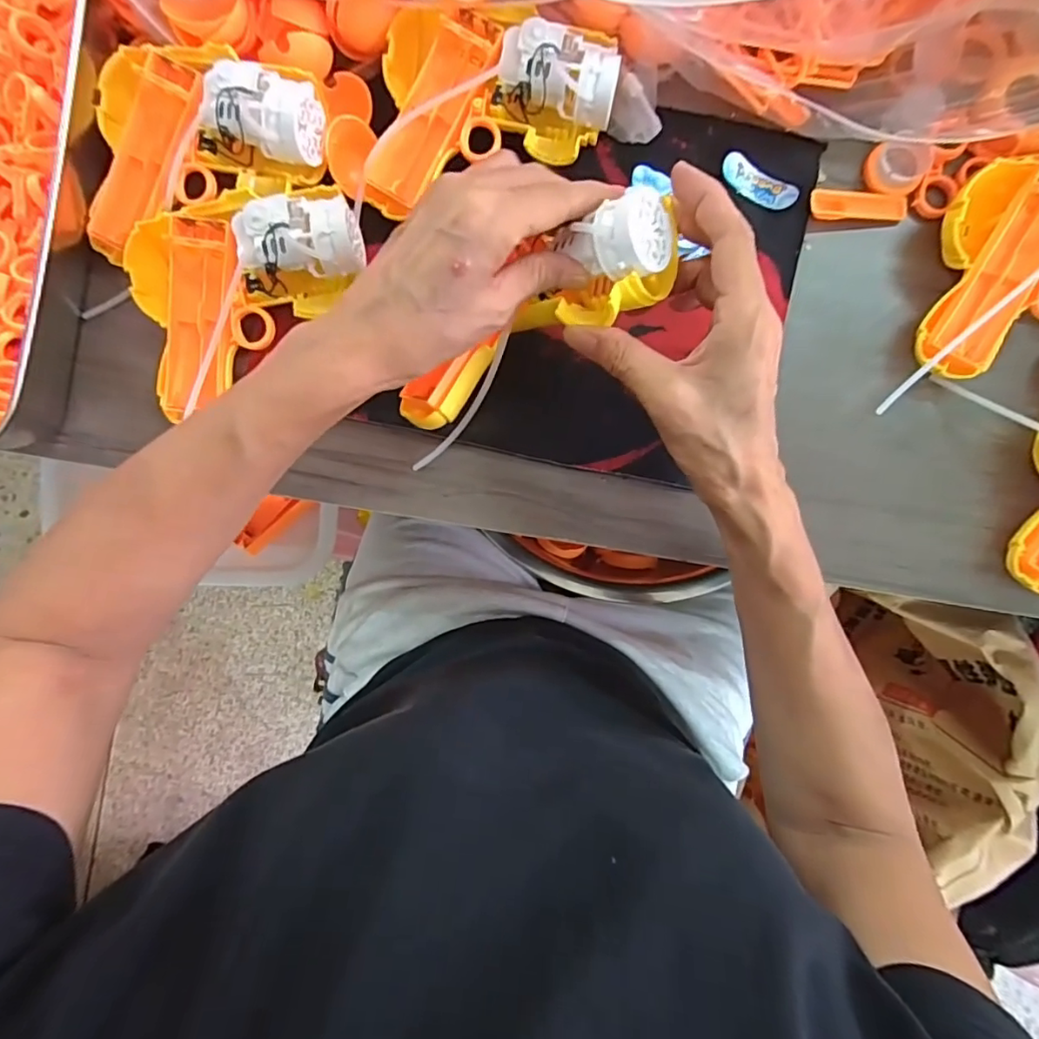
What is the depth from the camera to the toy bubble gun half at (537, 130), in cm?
33.2
